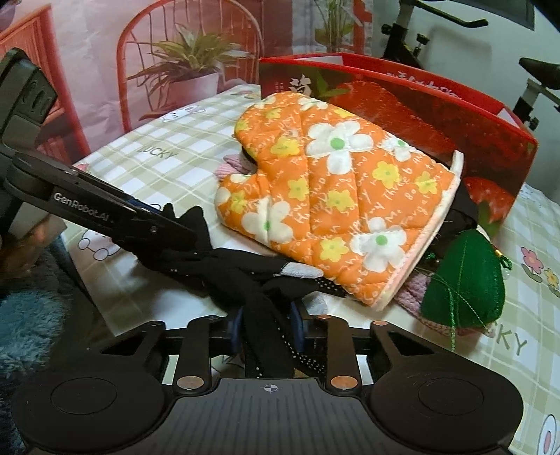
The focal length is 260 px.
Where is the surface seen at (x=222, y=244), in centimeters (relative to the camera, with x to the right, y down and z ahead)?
(-4.0, -0.1, 22.4)

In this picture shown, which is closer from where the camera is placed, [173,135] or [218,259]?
[218,259]

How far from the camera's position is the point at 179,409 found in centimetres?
4.7

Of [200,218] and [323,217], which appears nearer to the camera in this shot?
[323,217]

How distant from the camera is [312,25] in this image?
2.013 ft

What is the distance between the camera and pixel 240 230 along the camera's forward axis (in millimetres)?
213

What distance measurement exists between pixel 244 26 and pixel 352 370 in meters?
0.794

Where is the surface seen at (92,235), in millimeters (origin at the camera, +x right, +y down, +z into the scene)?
(-197, -11, 246)

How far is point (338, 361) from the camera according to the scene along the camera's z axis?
66 millimetres

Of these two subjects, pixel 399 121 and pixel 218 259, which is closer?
pixel 218 259

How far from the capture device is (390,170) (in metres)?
0.174

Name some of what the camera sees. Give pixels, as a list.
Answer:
- exercise bike (547, 71)

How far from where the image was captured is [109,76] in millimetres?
438

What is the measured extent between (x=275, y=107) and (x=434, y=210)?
0.171 meters

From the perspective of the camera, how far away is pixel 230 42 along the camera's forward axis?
1.799ft

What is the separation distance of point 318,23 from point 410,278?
87.8 cm

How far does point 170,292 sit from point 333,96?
238 mm

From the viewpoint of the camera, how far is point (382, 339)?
7.6 centimetres
